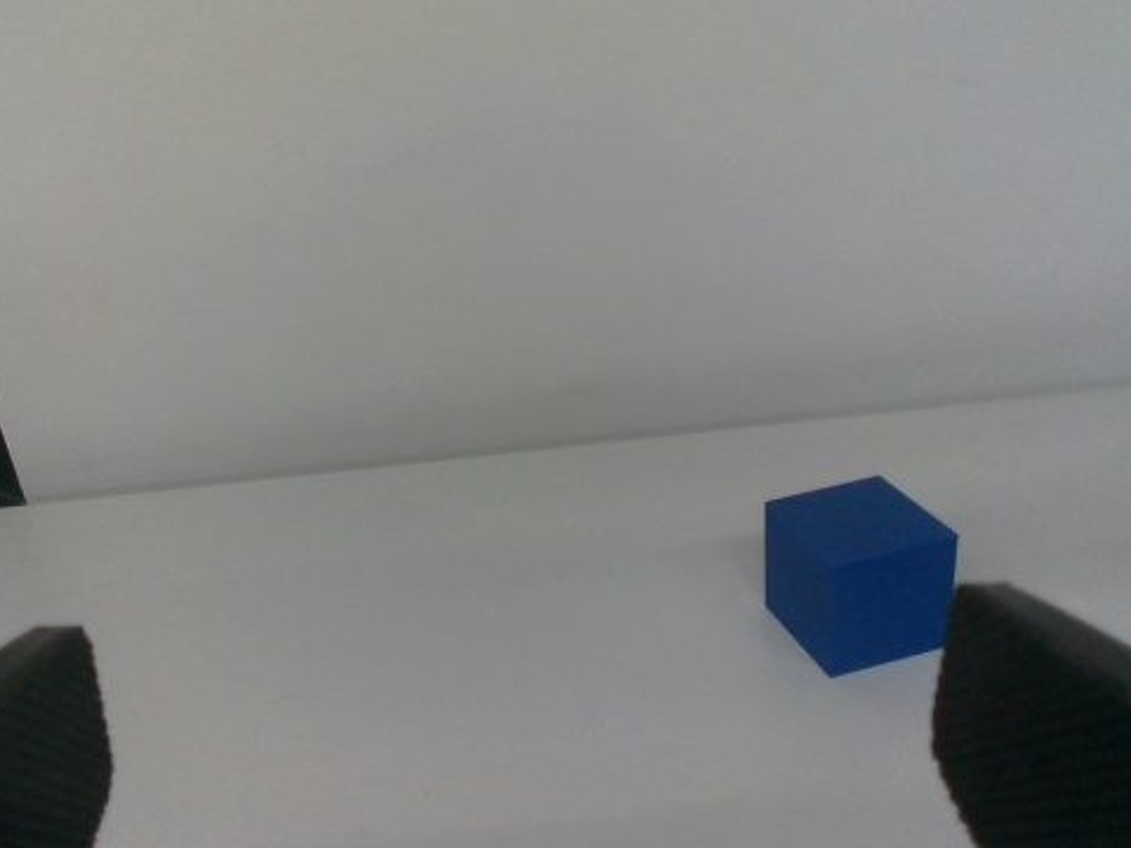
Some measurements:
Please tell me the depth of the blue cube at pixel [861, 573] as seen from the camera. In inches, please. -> 15.2 inches
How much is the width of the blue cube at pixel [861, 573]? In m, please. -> 0.076 metres
